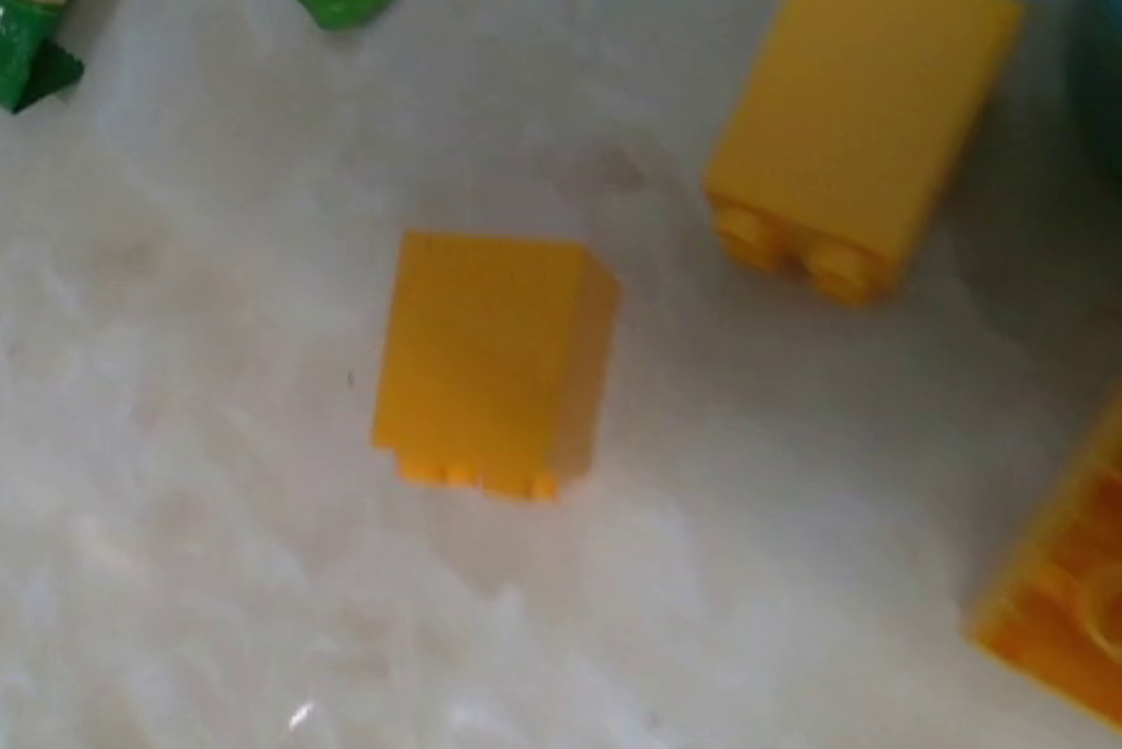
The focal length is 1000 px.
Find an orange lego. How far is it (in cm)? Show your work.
Location: (882, 62)
Edges: (753, 74), (952, 163)
Size in pixels = sqrt((952 - 753)^2 + (163 - 74)^2) = 218 px
Physical size ≈ 3.1 cm
Distance from the camera = focal length * physical size / size in pixels = 1000 * 3.1 / 218 = 14.2 cm
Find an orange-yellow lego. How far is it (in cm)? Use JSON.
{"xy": [1108, 608], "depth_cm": 13.9}
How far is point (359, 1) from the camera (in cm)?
20.7
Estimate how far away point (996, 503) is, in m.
0.163
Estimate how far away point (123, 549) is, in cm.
23.0
